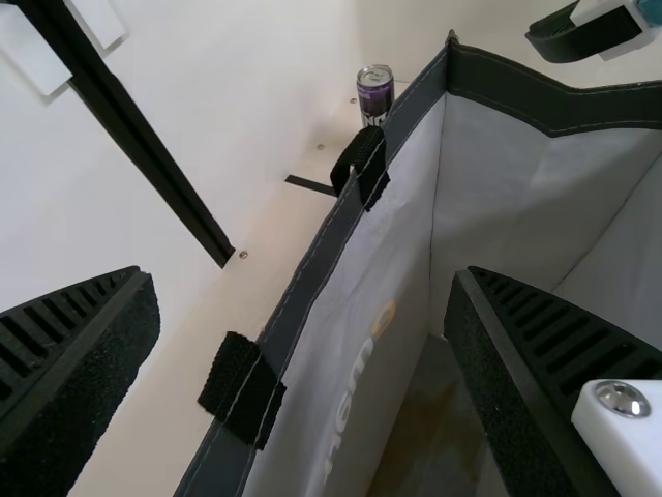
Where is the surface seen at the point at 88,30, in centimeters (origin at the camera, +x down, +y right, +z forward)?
(-19.1, -21.9, 36.0)

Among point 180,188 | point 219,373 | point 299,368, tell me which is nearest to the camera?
point 219,373

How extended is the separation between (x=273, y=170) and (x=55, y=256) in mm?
365

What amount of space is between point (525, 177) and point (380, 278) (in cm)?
11.0

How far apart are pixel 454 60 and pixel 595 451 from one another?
0.209 m

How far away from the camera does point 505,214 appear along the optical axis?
28.5cm

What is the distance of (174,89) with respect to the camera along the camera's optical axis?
0.465 metres

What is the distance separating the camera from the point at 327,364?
0.219 meters

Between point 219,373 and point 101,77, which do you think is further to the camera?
point 101,77

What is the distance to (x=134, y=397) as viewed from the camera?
56.7cm

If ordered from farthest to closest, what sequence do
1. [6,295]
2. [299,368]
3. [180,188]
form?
[180,188]
[6,295]
[299,368]

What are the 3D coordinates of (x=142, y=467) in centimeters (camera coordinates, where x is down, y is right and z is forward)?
(29.0, -24.3, 51.4)

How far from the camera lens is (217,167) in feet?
1.877

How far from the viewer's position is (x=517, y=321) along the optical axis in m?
0.089

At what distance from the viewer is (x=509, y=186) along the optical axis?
10.27 inches

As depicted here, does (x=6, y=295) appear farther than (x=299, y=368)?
Yes

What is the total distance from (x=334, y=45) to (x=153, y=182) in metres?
0.442

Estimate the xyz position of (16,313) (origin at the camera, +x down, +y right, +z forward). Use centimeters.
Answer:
(1.5, -6.7, 8.5)

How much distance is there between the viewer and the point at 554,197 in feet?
0.829

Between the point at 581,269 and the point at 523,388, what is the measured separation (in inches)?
10.82

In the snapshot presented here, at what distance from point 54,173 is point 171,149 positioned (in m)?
0.137

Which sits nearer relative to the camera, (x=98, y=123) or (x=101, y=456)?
(x=98, y=123)

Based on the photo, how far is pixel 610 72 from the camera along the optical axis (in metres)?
0.638
